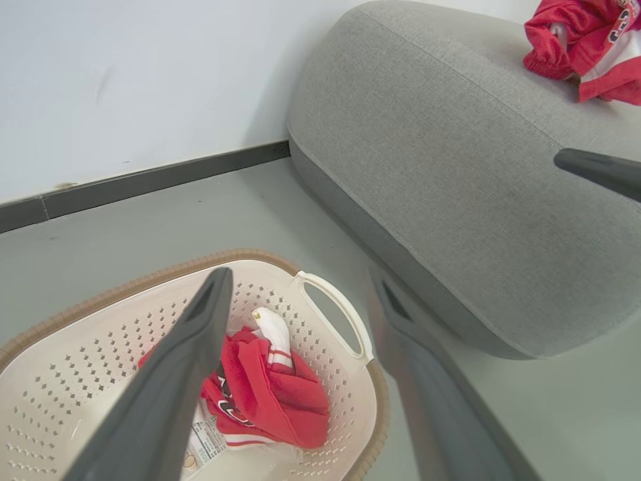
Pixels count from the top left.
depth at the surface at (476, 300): 45.2 centimetres
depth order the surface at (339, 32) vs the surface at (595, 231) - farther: the surface at (339, 32)
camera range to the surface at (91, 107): 37.4 centimetres
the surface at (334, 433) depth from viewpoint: 33.1 centimetres
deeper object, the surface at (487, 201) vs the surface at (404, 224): the surface at (404, 224)
